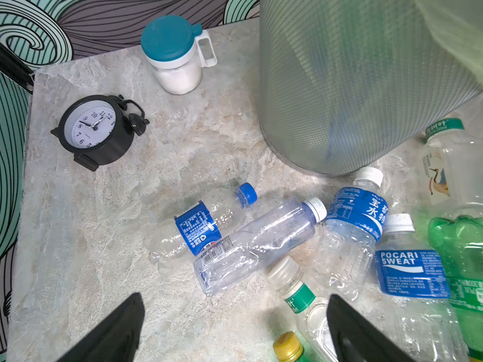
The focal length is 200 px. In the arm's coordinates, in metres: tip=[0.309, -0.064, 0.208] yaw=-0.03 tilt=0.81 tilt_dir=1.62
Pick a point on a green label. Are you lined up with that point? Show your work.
Green label: at (300, 300)
Going straight down, the gripper lands at: (243, 278)
Offset right in the image ≈ 0.065 m
Offset up in the image ≈ -0.022 m
Image right, in the arm's axes = (cos(yaw), sin(yaw)) = (cos(-0.03), sin(-0.03)) = (1.000, -0.030)
Image up, in the arm's axes = (-sin(yaw), cos(yaw)) = (0.030, 1.000)
Move = offset right · image right + offset up · image up = 0.065 · (1.000, -0.030) + (-0.022) · (0.030, 1.000) = (0.064, -0.024) m
Target = tip + move = (0.309, -0.064) + (0.064, -0.024) = (0.373, -0.088) m
Length of the move = √(0.064² + (-0.024)²) = 0.068 m
Lined up (within 0.02 m)? 0.068 ≥ 0.02, so no
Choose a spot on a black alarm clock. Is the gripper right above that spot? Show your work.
Black alarm clock: at (96, 130)
Going straight down, the gripper lands at: (243, 278)
Offset right in the image ≈ -0.239 m
Offset up in the image ≈ 0.212 m
Image right, in the arm's axes = (cos(yaw), sin(yaw)) = (cos(-0.03), sin(-0.03)) = (1.000, -0.030)
Image up, in the arm's axes = (-sin(yaw), cos(yaw)) = (0.030, 1.000)
Move = offset right · image right + offset up · image up = -0.239 · (1.000, -0.030) + 0.212 · (0.030, 1.000) = (-0.233, 0.219) m
Target = tip + move = (0.309, -0.064) + (-0.233, 0.219) = (0.076, 0.155) m
Length of the move = √((-0.233)² + 0.219²) = 0.320 m
Lined up (within 0.02 m)? 0.320 ≥ 0.02, so no
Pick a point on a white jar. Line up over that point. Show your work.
White jar: at (169, 42)
Going straight down, the gripper lands at: (243, 278)
Offset right in the image ≈ -0.107 m
Offset up in the image ≈ 0.316 m
Image right, in the arm's axes = (cos(yaw), sin(yaw)) = (cos(-0.03), sin(-0.03)) = (1.000, -0.030)
Image up, in the arm's axes = (-sin(yaw), cos(yaw)) = (0.030, 1.000)
Move = offset right · image right + offset up · image up = -0.107 · (1.000, -0.030) + 0.316 · (0.030, 1.000) = (-0.098, 0.319) m
Target = tip + move = (0.309, -0.064) + (-0.098, 0.319) = (0.211, 0.255) m
Length of the move = √((-0.098)² + 0.319²) = 0.334 m
Lined up before moving (within 0.02 m)? 0.334 ≥ 0.02, so no
